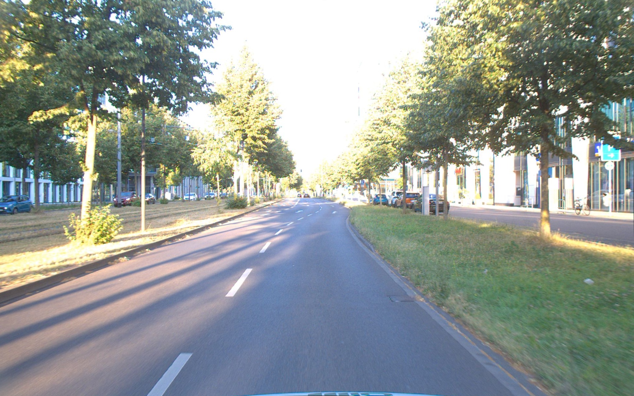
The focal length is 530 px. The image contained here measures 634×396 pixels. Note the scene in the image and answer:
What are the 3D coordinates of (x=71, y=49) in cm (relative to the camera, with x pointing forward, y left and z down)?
(1158, 544, -302)

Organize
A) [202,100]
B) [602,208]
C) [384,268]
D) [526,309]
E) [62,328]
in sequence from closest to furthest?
[62,328], [526,309], [384,268], [202,100], [602,208]

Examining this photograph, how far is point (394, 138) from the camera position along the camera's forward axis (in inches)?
1226

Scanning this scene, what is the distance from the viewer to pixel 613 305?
673cm

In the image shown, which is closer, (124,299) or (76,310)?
(76,310)

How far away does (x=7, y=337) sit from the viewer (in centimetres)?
567

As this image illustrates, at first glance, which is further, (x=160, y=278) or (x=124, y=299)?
(x=160, y=278)

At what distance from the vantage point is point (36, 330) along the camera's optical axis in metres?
5.98

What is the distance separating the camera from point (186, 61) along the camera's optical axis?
49.3 feet

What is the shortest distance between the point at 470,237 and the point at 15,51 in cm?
1268

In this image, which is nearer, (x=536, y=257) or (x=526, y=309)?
(x=526, y=309)

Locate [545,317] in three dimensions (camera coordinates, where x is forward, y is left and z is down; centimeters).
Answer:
(598, -250, 131)

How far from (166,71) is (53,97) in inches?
895

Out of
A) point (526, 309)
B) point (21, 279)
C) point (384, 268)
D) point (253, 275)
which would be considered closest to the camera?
point (526, 309)

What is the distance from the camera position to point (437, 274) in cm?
950

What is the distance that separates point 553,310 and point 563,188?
37414 millimetres

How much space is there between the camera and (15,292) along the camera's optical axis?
7598 millimetres

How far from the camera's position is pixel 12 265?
9.94 metres

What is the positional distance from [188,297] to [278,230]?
14222 millimetres

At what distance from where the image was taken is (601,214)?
3037 cm

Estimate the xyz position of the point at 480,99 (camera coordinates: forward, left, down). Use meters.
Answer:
(14.03, -4.18, -2.39)

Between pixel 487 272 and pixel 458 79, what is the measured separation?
16.3ft

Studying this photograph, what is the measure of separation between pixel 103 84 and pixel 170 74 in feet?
5.75
